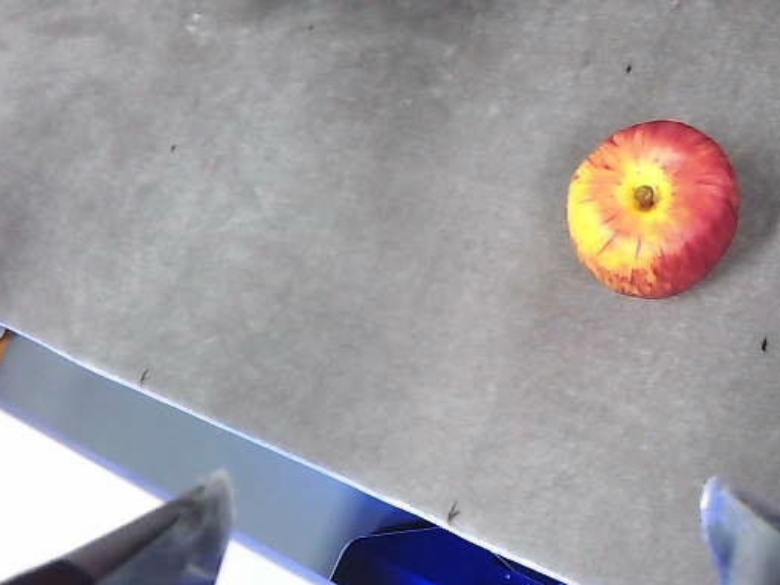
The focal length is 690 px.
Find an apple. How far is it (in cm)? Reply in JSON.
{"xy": [652, 202], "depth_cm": 27.8}
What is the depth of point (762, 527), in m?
0.112
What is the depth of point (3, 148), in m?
0.528
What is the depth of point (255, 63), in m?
0.460
